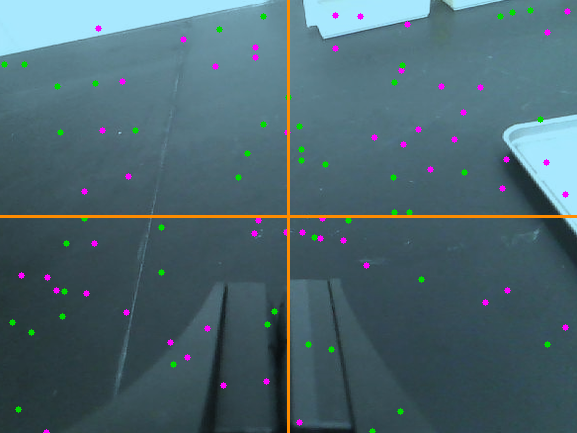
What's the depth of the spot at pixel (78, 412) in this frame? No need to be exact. 0.25 meters
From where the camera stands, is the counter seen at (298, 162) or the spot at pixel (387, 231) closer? the spot at pixel (387, 231)
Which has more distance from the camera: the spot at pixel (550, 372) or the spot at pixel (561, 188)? the spot at pixel (561, 188)
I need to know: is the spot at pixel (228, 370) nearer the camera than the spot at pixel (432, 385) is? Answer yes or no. yes
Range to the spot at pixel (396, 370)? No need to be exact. 0.25 meters
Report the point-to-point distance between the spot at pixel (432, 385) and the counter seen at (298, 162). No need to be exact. 0.21 meters
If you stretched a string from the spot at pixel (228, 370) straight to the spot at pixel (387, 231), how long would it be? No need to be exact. 0.24 meters
